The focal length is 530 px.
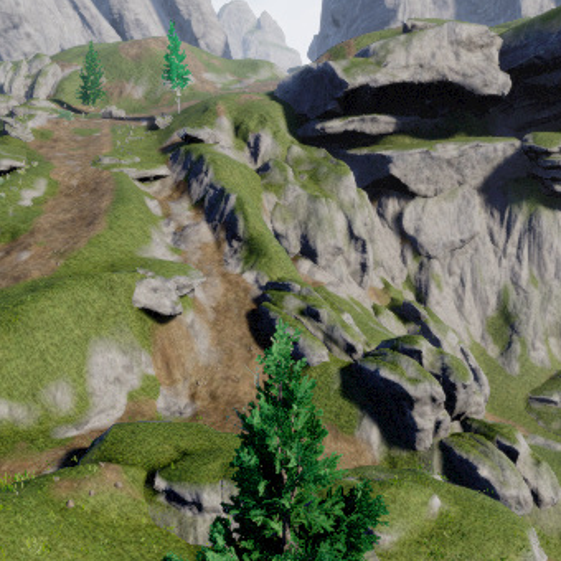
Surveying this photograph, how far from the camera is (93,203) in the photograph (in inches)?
1782

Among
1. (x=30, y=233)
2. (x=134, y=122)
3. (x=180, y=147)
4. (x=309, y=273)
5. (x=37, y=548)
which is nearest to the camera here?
(x=37, y=548)

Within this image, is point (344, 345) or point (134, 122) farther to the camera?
point (134, 122)

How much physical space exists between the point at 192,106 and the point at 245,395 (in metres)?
47.3

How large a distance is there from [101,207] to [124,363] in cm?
1719

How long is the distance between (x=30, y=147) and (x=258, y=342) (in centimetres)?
3962

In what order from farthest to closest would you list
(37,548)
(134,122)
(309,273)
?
1. (134,122)
2. (309,273)
3. (37,548)

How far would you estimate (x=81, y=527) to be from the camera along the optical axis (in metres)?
19.0

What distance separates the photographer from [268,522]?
9.21m

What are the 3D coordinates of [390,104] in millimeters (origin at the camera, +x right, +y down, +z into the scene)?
(12807, -20937, 66606)

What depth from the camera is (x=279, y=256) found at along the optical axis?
44344mm

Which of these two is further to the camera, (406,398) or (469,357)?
(469,357)

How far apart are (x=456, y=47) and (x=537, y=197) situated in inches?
786

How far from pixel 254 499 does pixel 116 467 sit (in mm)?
15687

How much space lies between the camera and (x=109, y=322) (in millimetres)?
32587

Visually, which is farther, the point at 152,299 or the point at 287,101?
the point at 287,101

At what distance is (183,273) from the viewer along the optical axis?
36.4 meters

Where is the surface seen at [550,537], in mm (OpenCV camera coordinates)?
(15085, 14594, 30475)

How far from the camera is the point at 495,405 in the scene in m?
58.8

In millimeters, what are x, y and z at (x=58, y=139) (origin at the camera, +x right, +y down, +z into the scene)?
(-26929, -16846, 62515)

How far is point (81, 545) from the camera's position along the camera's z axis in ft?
60.0

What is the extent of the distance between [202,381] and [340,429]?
9.58 metres

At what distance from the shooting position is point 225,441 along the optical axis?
23.9 m
